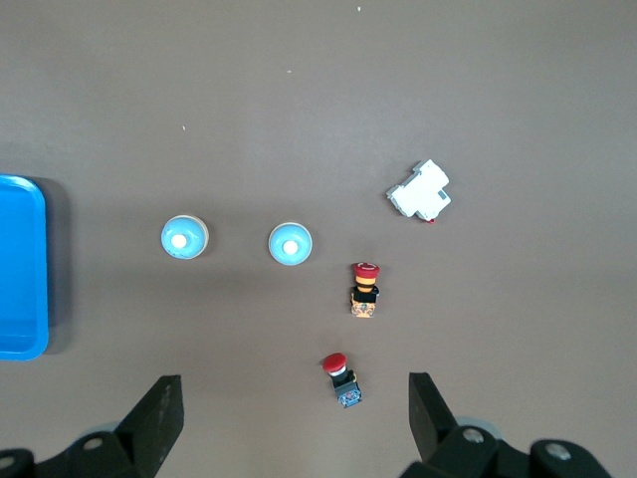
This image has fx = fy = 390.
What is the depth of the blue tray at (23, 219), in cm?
55.6
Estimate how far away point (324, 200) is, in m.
0.571
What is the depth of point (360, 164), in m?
0.566
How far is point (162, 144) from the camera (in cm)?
54.3
